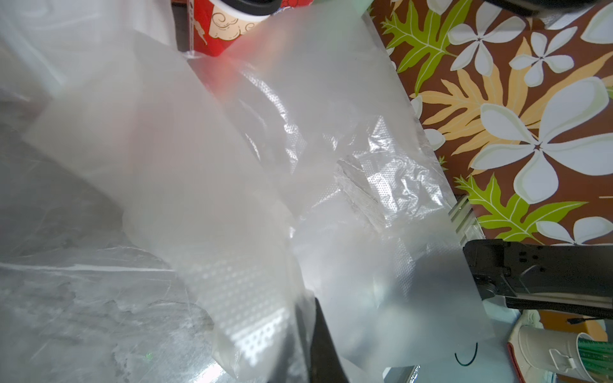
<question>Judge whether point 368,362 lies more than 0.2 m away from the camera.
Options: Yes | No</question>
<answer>Yes</answer>
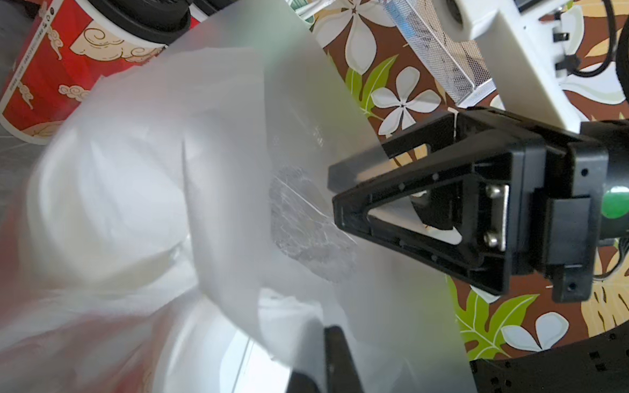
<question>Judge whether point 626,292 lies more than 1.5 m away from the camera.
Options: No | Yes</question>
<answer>No</answer>
